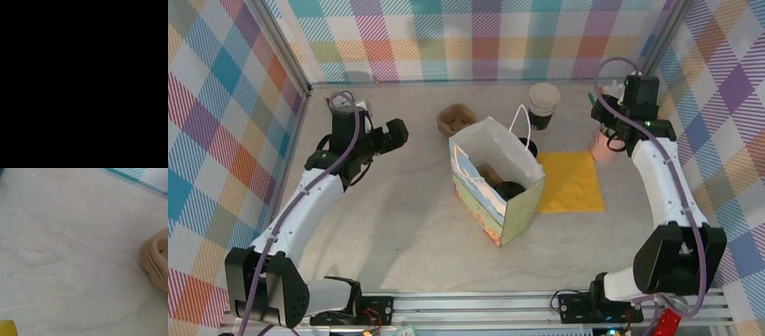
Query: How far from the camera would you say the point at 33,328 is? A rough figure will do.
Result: Around 10 in
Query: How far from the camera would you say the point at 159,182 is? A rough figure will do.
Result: Around 18 in
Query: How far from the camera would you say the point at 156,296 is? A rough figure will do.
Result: Around 13 in
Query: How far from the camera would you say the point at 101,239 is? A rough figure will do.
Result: Around 14 in
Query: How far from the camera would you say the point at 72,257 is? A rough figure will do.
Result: Around 13 in
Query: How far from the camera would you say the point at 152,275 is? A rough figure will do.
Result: Around 12 in
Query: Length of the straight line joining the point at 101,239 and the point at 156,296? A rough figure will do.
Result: Around 6 in
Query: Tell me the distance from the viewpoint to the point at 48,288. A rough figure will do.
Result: Around 11 in
